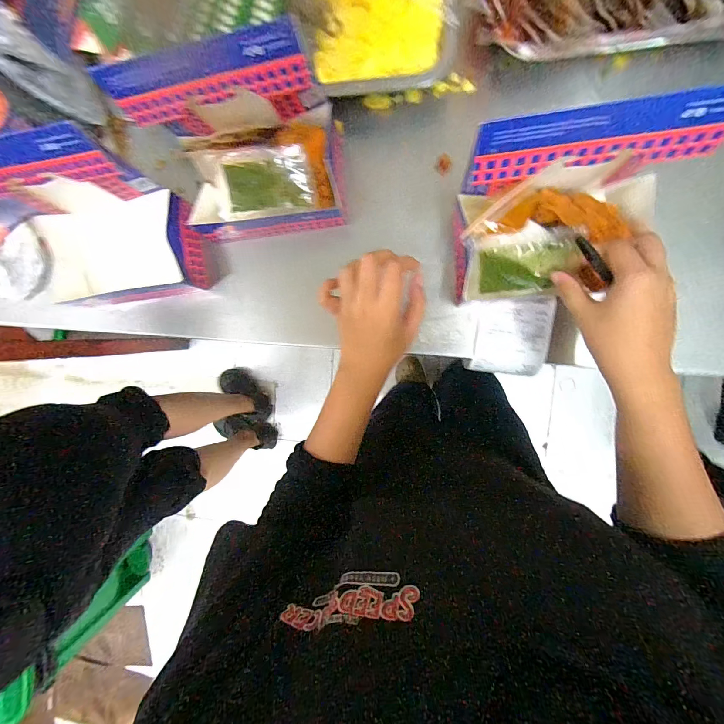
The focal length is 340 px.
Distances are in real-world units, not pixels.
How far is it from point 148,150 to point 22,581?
0.751 metres

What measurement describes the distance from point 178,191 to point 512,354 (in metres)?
0.476

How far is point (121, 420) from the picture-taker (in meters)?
0.854

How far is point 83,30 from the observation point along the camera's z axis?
1.099 feet

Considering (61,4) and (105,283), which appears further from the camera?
(105,283)

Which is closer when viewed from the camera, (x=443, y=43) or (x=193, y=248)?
(x=443, y=43)

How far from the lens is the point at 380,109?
1.294 ft

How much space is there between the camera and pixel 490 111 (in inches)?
16.24

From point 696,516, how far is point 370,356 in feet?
0.953

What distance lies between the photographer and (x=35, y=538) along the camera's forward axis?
2.048ft

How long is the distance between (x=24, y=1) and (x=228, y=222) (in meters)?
0.290

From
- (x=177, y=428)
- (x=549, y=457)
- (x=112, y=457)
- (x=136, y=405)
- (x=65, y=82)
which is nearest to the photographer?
(x=65, y=82)

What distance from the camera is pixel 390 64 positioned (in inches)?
14.65

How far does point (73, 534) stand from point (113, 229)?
24.98 inches

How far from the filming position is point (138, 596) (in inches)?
65.63

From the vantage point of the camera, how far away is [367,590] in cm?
20.3

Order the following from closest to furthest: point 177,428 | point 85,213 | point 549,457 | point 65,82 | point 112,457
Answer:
point 65,82
point 85,213
point 112,457
point 177,428
point 549,457

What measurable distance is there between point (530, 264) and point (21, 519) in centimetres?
90.9

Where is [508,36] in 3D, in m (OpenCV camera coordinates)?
(0.144, -0.321, 0.331)

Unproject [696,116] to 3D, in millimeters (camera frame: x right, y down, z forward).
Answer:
(224, -165, 224)

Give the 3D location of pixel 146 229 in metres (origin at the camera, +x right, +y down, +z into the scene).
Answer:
(-0.349, -0.214, 0.542)

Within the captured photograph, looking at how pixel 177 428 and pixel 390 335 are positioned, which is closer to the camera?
pixel 390 335

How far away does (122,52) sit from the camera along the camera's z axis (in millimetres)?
346
